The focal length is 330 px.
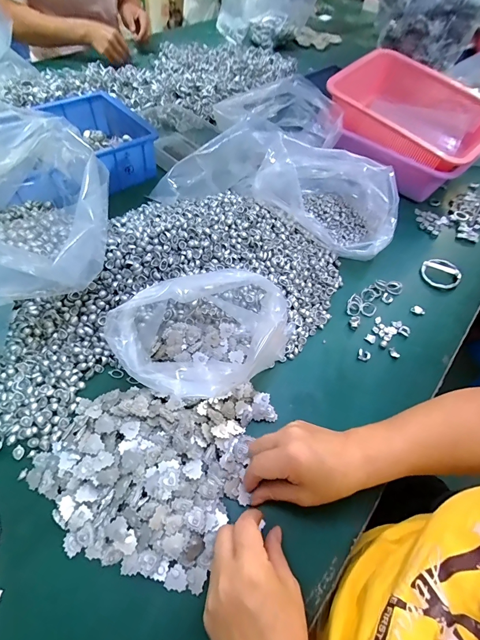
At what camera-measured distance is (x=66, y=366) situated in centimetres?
38.7

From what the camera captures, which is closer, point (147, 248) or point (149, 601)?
point (149, 601)

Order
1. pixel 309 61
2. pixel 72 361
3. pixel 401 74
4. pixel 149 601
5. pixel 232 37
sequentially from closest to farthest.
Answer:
pixel 149 601, pixel 72 361, pixel 401 74, pixel 309 61, pixel 232 37

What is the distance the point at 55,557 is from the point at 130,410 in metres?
0.138

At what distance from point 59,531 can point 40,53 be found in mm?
1326

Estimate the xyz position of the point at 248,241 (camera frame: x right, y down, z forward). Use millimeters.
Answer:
(12, -116, 482)

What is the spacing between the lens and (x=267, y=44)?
102.9 cm

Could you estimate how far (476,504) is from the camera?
0.239 m

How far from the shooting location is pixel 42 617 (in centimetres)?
27.1

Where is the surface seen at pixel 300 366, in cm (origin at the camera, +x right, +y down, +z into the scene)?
(7.9, 6.0, 42.4)

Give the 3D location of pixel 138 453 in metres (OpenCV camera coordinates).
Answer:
(-0.098, 0.129, 0.315)

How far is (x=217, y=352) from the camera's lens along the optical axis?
1.321 ft

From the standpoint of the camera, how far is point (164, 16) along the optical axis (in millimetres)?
2139

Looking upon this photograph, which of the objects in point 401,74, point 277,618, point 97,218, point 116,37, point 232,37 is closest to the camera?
point 277,618

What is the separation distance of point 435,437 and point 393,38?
0.811 metres

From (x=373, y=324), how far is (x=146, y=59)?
98.9 centimetres

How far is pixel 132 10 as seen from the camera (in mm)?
960

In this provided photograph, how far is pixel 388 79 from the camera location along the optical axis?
625 mm

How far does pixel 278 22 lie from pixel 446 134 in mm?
757

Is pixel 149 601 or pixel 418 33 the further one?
pixel 418 33

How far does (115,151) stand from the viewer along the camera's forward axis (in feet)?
1.829

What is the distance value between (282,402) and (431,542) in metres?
0.187

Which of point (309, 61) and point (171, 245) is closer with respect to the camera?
point (171, 245)
